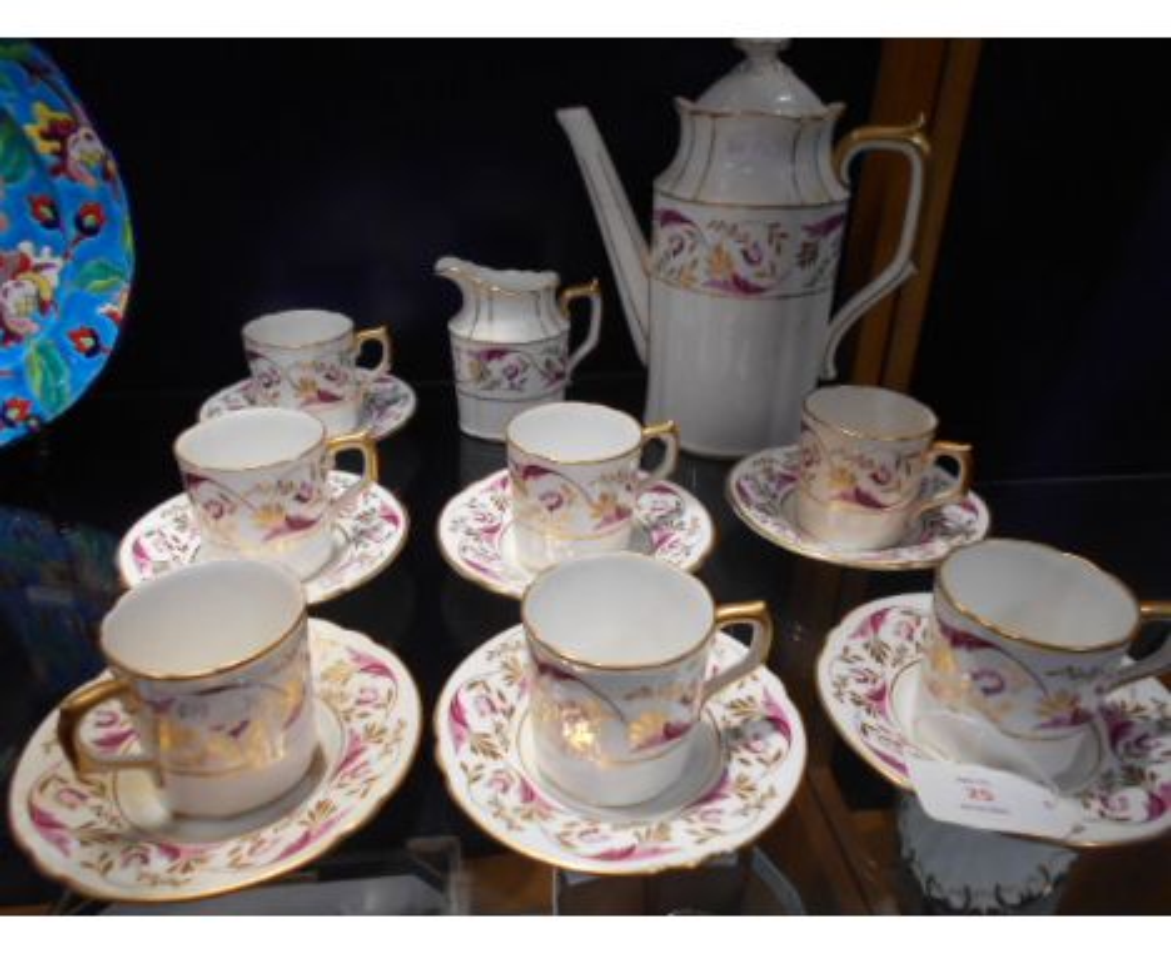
Q: How wide should I open the fingers to get around the saucer at (631,834)? (in cm)
A: 13.1 cm.
Q: Can you estimate how wide the coffee pot actually is? (in cm)
A: 19.8 cm.
Q: What's the physical length of the white paper tag? (in cm)
A: 6.2 cm.
Q: Depth comparison between the coffee pot lid and the white paper tag: which is farther?
A: The coffee pot lid.
